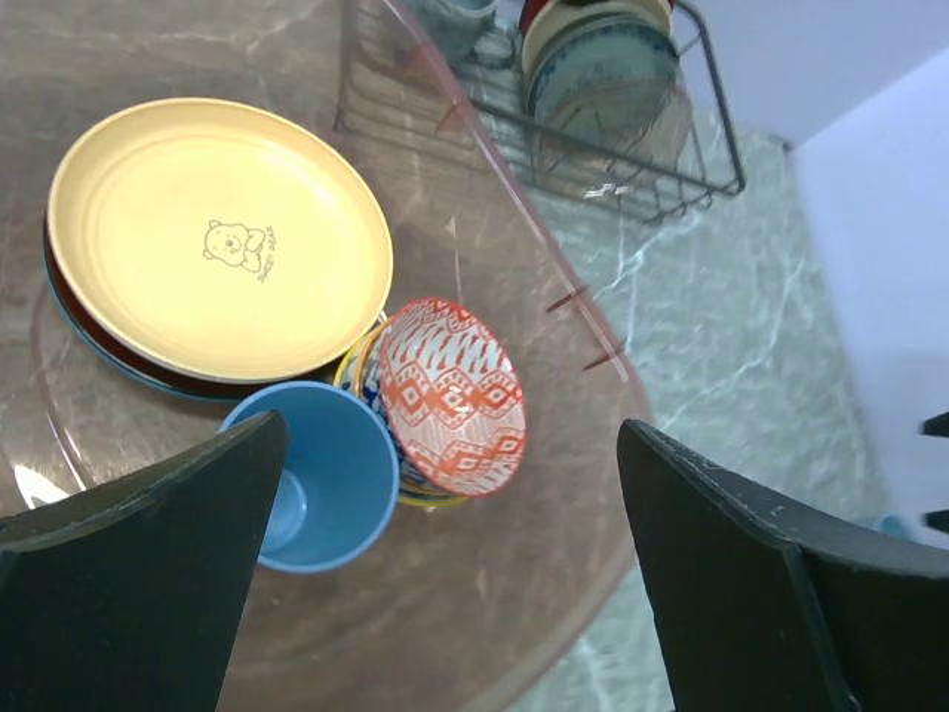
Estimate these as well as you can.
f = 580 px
Query: After mirroring the image top-to-bottom, on which side of the gripper, right or left, would the light-blue cup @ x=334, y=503 sit?
Result: left
Query: A stop to keep the light-blue cup from being shoved away by the gripper should go on which side of the light-blue cup, left or right, in the camera's view?
Result: left
